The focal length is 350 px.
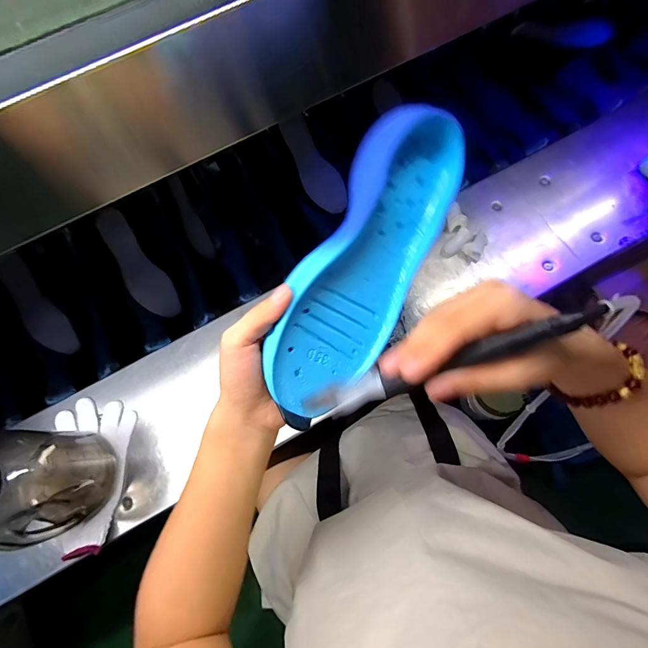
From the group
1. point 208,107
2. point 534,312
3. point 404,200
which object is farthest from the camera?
point 208,107

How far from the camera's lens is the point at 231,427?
0.247 m

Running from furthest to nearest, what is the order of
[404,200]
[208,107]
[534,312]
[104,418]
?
[208,107]
[104,418]
[404,200]
[534,312]

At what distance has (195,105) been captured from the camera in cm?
62.2

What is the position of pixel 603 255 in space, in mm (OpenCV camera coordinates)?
(488, -121, 602)

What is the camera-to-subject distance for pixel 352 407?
8.42 inches

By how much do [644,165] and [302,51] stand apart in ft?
2.140

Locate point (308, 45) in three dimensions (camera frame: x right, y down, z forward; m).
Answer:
(-0.026, -0.475, 0.592)

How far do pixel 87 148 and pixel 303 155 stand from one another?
14.48 inches

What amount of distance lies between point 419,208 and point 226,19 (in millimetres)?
538

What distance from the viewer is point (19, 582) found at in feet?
1.723

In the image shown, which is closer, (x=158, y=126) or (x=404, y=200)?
(x=404, y=200)

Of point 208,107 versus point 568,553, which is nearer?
point 568,553

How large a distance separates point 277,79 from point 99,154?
33.3 centimetres

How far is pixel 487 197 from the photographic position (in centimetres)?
64.9

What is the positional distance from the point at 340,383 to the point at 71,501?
478mm

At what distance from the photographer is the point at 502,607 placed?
0.570 feet

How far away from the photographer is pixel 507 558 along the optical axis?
0.685 feet

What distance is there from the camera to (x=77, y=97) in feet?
1.729

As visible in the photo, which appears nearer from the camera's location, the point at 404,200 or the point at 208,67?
the point at 404,200

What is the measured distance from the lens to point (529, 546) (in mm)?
215

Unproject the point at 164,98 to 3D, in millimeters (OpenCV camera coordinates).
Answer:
(-271, -384, 595)

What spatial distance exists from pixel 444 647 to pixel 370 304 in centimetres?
20.4
